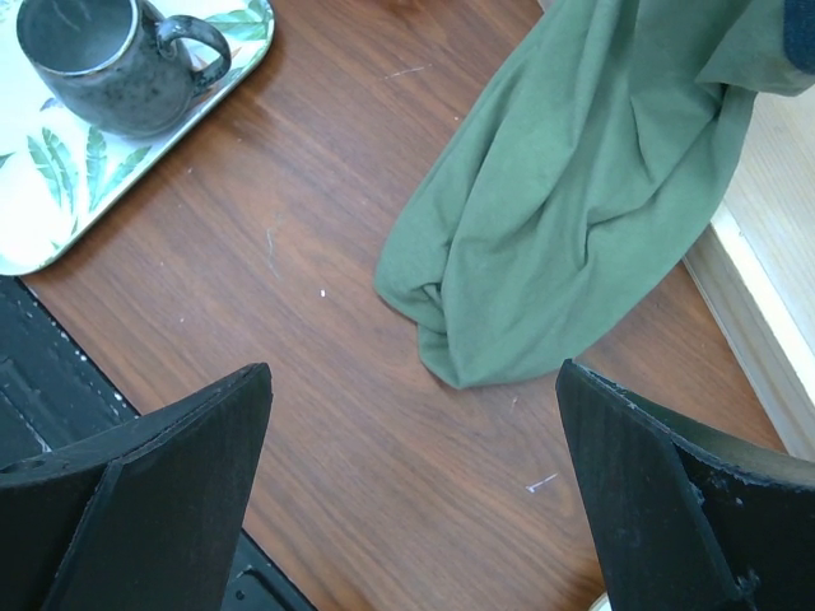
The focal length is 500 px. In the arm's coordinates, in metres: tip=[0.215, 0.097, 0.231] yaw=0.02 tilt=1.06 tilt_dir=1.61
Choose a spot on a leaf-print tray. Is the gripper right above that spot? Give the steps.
Leaf-print tray: at (66, 171)
Spot straight below the gripper: (428, 391)
Gap right in the picture ≈ -0.293 m
Gap up in the picture ≈ 0.176 m
Picture right, in the arm's axes = (cos(yaw), sin(yaw)) = (cos(0.02), sin(0.02)) = (1.000, 0.020)
Picture up, in the arm's axes = (-sin(yaw), cos(yaw)) = (-0.020, 1.000)
Move = gap right × picture right + gap up × picture up = -0.293 × (1.000, 0.020) + 0.176 × (-0.020, 1.000) = (-0.297, 0.170) m
Target = tip + move = (0.215, 0.097) + (-0.297, 0.170) = (-0.082, 0.267) m
Distance to move = √((-0.297)² + 0.170²) = 0.342 m
Lined up (within 0.02 m)? 0.342 ≥ 0.02, so no
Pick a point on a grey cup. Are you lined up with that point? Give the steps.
Grey cup: at (111, 57)
Spot straight below the gripper: (428, 391)
Gap right in the picture ≈ -0.201 m
Gap up in the picture ≈ 0.209 m
Picture right, in the arm's axes = (cos(yaw), sin(yaw)) = (cos(0.02), sin(0.02)) = (1.000, 0.020)
Picture up, in the arm's axes = (-sin(yaw), cos(yaw)) = (-0.020, 1.000)
Move = gap right × picture right + gap up × picture up = -0.201 × (1.000, 0.020) + 0.209 × (-0.020, 1.000) = (-0.205, 0.205) m
Target = tip + move = (0.215, 0.097) + (-0.205, 0.205) = (0.010, 0.302) m
Distance to move = √((-0.205)² + 0.205²) = 0.290 m
Lined up (within 0.02 m)? 0.290 ≥ 0.02, so no
